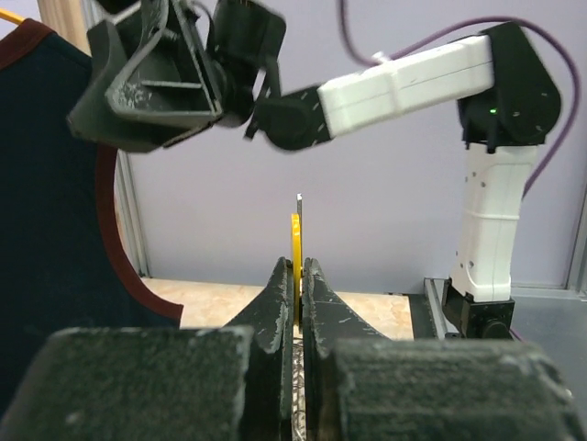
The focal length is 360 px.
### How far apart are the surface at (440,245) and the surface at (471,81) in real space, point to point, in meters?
0.50 m

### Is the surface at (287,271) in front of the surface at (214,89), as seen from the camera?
Yes

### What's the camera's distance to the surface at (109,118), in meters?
0.23 m

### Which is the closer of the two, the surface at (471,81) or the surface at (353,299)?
The surface at (471,81)

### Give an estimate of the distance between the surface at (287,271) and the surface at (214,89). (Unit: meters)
0.20 m

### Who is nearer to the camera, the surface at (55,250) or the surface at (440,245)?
The surface at (55,250)

